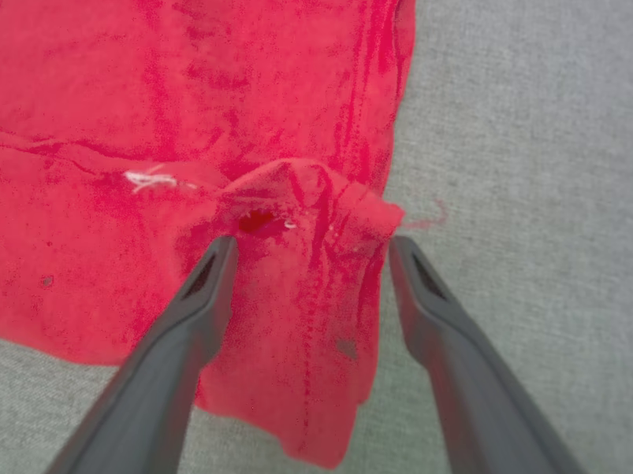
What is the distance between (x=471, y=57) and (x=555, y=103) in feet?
0.132

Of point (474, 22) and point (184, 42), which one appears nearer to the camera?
point (184, 42)

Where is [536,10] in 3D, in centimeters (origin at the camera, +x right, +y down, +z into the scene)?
(10.3, -10.6, 17.7)

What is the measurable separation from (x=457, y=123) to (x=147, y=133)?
120mm

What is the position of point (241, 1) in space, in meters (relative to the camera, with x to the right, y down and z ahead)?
(-0.032, -0.099, 0.158)

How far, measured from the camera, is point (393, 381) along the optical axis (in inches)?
5.15

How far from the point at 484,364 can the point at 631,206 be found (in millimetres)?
131

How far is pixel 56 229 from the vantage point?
128 mm

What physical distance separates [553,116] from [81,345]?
198mm

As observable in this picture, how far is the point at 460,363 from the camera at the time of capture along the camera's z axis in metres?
0.072

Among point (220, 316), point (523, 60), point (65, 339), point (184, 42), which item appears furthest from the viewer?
point (523, 60)

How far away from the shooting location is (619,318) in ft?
0.467

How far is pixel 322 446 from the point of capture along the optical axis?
0.392 feet

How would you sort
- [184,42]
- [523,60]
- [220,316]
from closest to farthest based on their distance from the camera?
[220,316], [184,42], [523,60]

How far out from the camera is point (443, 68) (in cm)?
16.2

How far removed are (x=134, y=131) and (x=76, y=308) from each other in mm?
66

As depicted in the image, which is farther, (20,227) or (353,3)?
(353,3)

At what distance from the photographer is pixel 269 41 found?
15.5cm

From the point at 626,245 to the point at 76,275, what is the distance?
20.0cm

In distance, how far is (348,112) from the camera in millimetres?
147

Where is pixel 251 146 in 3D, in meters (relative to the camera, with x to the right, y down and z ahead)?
(-0.024, -0.033, 0.141)

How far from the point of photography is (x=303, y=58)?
0.505ft
